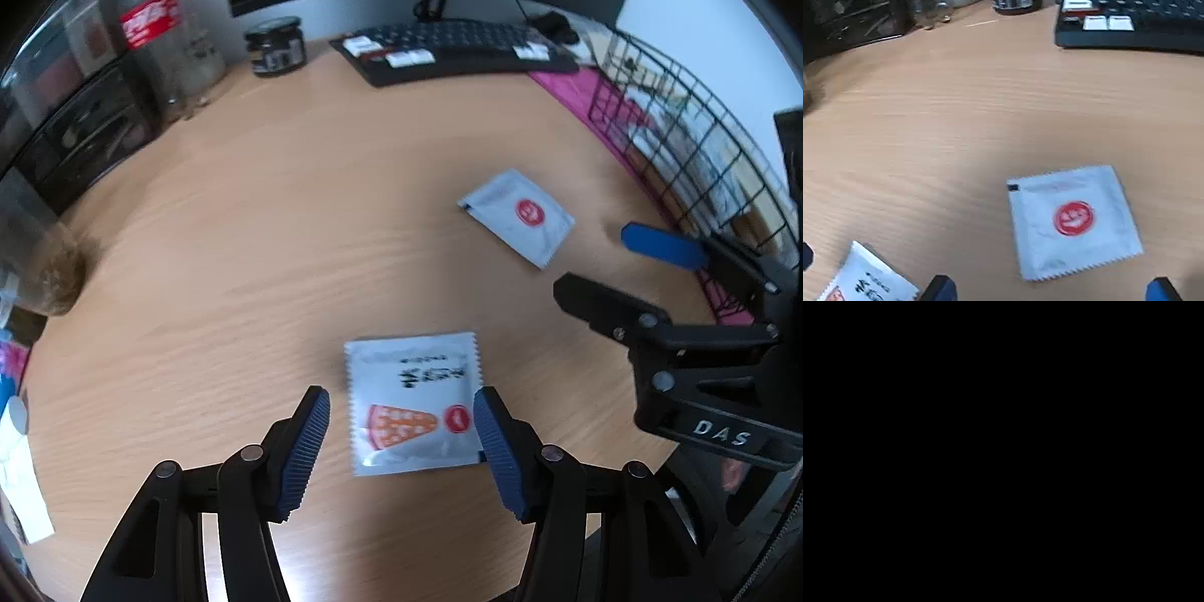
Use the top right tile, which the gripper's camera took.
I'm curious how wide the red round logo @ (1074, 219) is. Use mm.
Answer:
It measures about 23 millimetres.
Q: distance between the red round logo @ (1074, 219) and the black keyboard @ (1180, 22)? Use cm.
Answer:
Best guess: 23.7 centimetres.
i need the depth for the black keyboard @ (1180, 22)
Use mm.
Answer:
262 millimetres or so.
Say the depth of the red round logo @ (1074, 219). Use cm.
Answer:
Approximately 17.3 centimetres.
